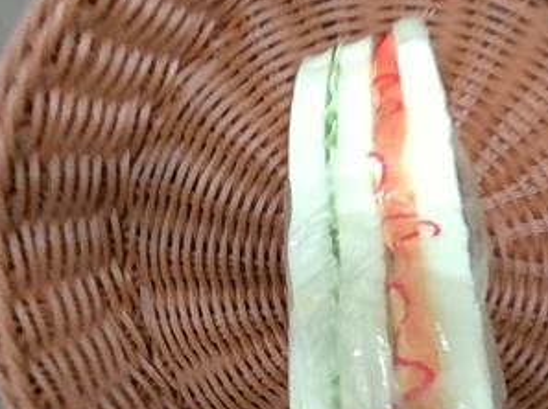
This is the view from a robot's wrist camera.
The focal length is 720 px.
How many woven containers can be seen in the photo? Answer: One
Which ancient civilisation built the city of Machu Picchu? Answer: The Inca built Machu Picchu.
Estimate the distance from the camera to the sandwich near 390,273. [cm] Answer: 18
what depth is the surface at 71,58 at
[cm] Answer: 26
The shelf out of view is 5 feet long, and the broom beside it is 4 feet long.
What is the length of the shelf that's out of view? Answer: 5 feet
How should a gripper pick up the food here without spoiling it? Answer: Gently, without squashing it
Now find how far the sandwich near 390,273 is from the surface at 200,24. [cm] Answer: 14
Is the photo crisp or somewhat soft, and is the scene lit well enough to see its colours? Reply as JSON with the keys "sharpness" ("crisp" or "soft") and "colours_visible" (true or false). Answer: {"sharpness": "soft", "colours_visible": true}
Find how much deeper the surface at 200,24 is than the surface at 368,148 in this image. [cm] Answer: 8
